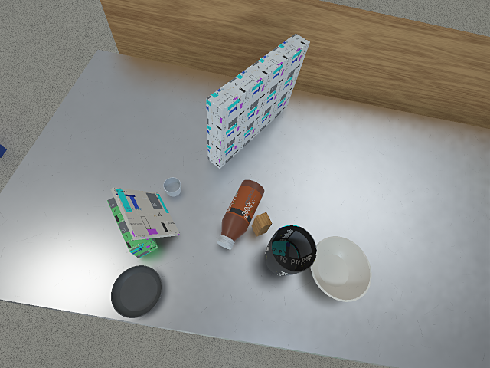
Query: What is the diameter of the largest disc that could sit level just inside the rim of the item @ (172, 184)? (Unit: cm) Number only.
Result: 3.2
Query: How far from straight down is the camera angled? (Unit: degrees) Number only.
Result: 28
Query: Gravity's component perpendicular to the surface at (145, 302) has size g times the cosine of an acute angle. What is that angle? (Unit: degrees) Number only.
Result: 1
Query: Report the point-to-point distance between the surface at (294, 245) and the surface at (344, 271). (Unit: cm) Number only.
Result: 10.6
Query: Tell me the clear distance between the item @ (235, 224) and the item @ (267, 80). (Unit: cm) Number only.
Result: 6.4
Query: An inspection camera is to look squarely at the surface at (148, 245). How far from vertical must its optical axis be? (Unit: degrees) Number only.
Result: 89
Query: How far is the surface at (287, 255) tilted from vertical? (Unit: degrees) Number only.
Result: 90
